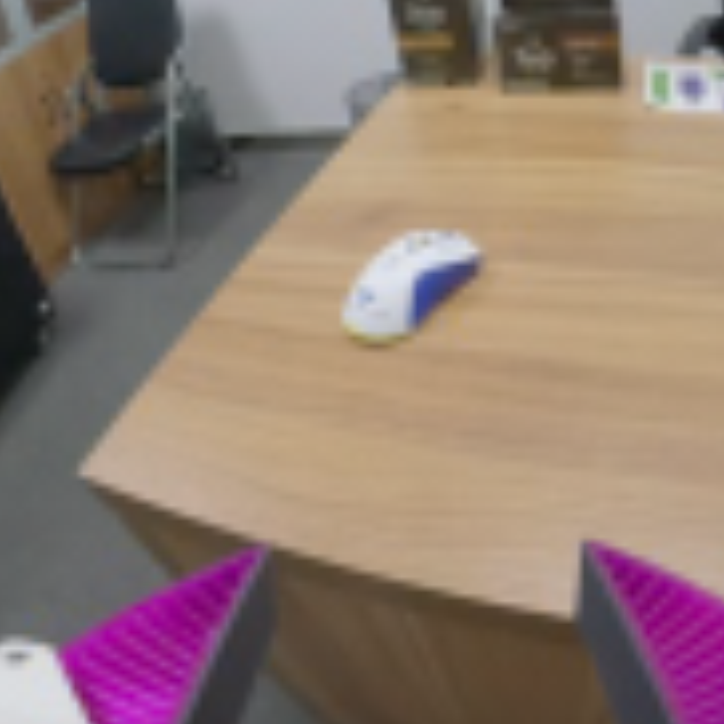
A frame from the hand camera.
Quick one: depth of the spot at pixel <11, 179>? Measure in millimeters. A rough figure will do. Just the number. 2177
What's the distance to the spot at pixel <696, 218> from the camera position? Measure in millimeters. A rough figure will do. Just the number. 545
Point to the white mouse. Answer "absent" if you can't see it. <409, 282>
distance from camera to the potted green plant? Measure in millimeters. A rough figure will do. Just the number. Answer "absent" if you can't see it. absent
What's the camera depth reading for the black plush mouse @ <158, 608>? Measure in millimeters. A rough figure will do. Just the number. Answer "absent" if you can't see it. absent
